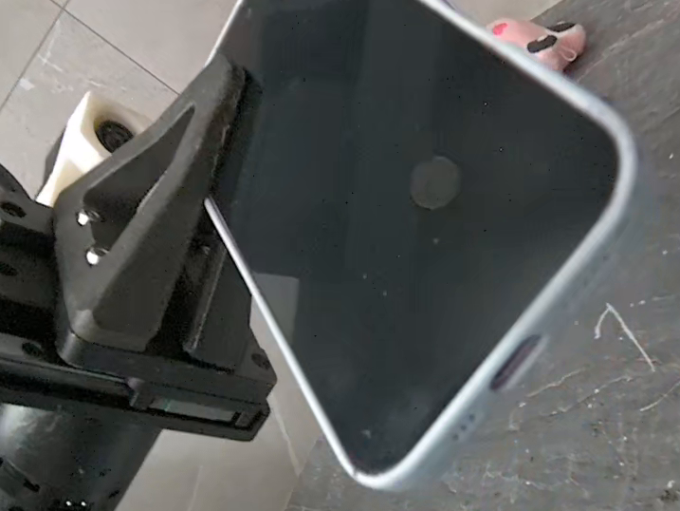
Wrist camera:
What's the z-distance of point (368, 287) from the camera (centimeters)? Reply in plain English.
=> From where the picture was taken, point (368, 287) is about 12.5 centimeters away.
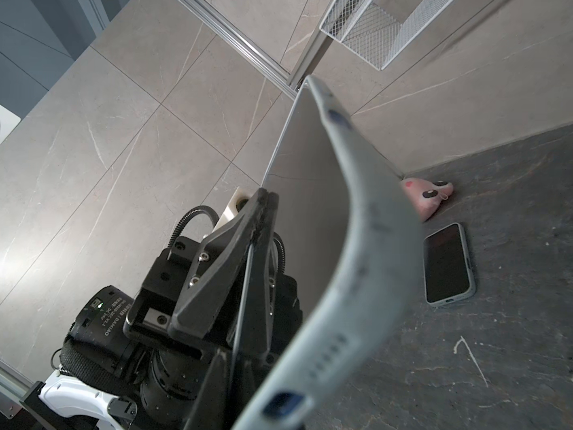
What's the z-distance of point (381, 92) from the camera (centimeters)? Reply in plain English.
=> From where the picture was taken, point (381, 92) is about 69.7 centimeters away.
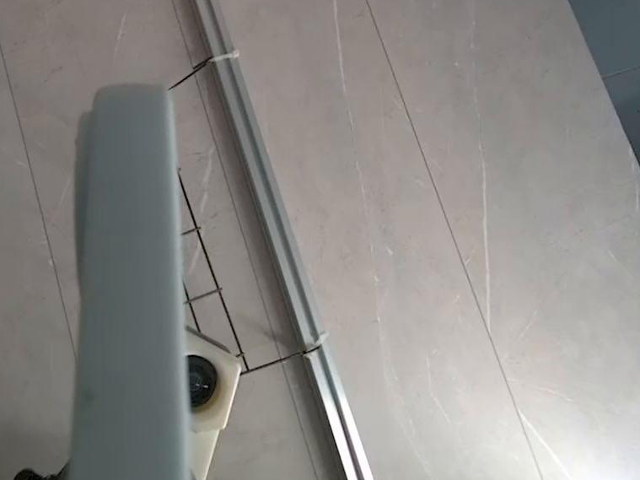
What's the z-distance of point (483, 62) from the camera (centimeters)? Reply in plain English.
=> From where the picture was taken, point (483, 62) is about 85.0 centimeters away.
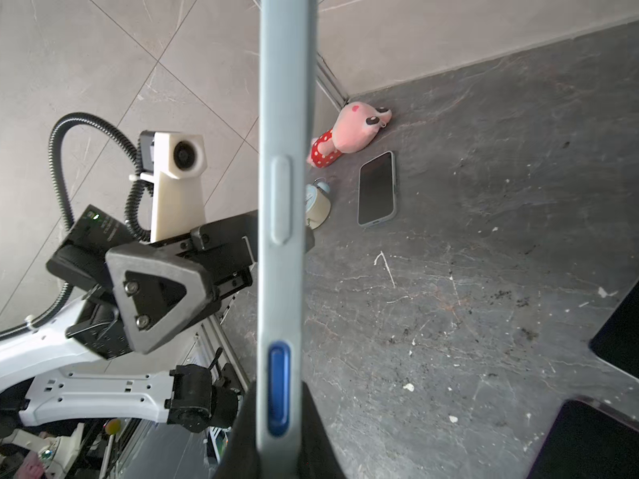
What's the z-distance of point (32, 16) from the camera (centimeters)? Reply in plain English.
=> From where the picture was taken, point (32, 16) is about 42.2 centimeters away.
